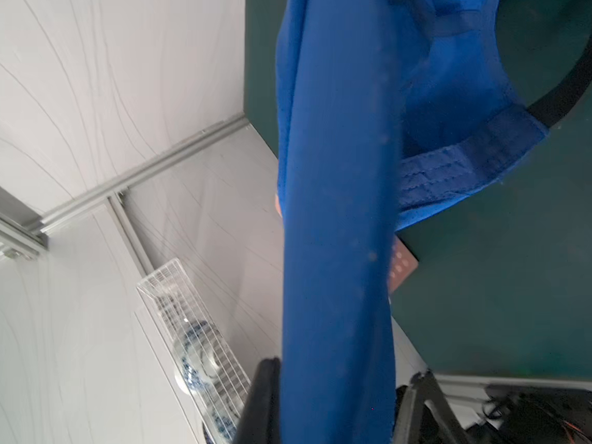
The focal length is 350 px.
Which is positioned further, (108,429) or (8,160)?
(108,429)

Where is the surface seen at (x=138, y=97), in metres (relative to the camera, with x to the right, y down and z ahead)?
(-0.326, -0.243, 0.689)

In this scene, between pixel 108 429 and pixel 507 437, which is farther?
pixel 108 429

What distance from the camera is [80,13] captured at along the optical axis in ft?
1.611

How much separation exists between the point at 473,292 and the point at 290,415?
49.7cm

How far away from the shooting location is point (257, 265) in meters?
0.825

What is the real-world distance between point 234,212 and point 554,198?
65.1 centimetres

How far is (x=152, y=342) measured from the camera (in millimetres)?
718

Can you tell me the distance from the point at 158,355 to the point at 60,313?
21.9 cm

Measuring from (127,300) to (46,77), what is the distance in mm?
427

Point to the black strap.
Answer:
(579, 63)

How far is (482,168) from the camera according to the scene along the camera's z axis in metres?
0.203

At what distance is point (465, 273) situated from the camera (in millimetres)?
492

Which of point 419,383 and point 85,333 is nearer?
point 419,383

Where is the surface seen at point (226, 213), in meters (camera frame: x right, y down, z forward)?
(-0.169, -0.024, 0.851)

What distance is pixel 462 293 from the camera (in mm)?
520

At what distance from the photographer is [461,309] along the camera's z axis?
543 millimetres

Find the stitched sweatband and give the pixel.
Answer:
(467,171)

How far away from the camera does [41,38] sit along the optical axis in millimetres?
482
